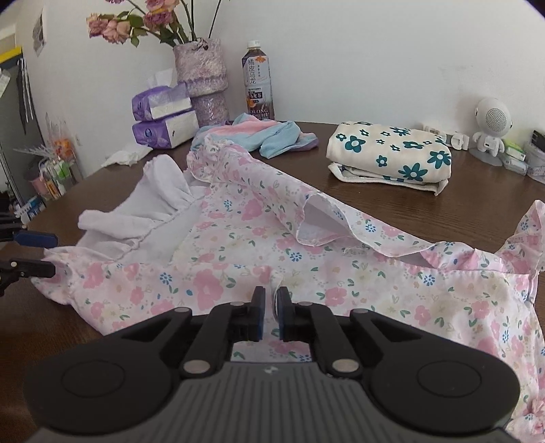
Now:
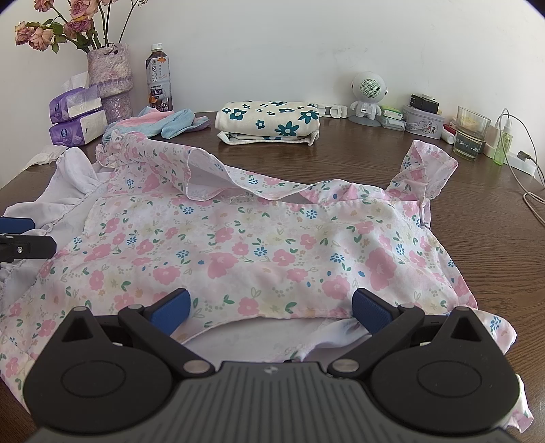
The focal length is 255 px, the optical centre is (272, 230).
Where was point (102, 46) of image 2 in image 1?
[190, 41]
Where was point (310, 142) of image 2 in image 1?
[437, 192]
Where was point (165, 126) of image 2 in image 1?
[265, 141]
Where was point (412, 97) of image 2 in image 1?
[534, 133]
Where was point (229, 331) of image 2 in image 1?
out of view
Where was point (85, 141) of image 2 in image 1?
[172, 145]
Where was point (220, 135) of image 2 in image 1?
[331, 167]
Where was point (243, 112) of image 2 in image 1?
[361, 142]
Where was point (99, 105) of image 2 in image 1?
[189, 105]
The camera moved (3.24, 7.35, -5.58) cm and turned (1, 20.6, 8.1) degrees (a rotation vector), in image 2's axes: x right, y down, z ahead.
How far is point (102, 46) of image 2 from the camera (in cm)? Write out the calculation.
Match in image 1: (190, 41)
Lens distortion: too large to triangulate
Estimated depth ≈ 41.2 cm
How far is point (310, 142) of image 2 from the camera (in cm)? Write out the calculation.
Match in image 1: (437, 192)
Lens distortion: too large to triangulate
Estimated depth ≈ 38.3 cm
